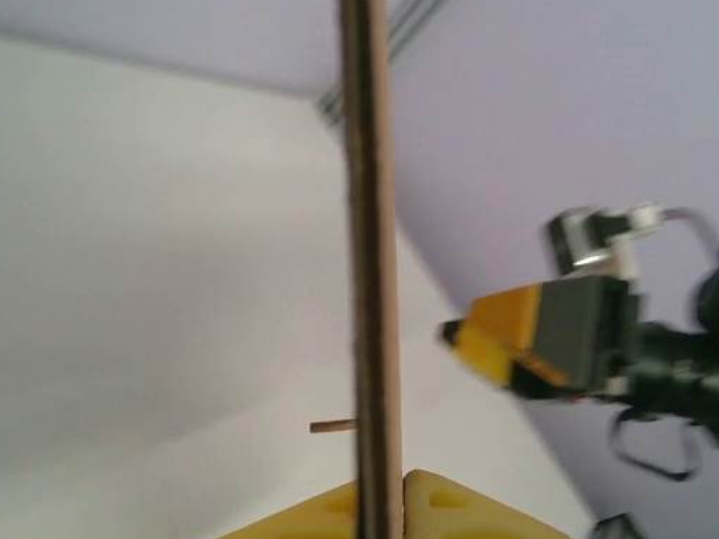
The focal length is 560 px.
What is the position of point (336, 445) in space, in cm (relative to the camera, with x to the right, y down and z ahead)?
(-2.0, 15.2, 47.6)

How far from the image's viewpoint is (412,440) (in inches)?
21.37

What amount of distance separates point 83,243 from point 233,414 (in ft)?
0.57

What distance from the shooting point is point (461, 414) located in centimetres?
62.3

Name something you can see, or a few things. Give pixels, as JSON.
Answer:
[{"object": "sheet", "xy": [367, 241]}]

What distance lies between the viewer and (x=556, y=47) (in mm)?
711

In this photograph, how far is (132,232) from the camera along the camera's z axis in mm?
475

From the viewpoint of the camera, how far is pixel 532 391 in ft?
1.28

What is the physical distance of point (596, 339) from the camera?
0.29m

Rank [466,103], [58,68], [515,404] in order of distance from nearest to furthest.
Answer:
[58,68] < [515,404] < [466,103]

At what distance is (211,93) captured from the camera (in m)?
0.69

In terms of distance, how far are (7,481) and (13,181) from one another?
0.748ft

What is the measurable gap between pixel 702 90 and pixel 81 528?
0.72 metres

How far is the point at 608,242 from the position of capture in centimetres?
35.7

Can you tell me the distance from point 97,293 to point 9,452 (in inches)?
5.19

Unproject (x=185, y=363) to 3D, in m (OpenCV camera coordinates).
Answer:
(-0.132, 0.072, 0.429)

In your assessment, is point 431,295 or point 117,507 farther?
point 431,295

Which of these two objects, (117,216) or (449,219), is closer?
(117,216)
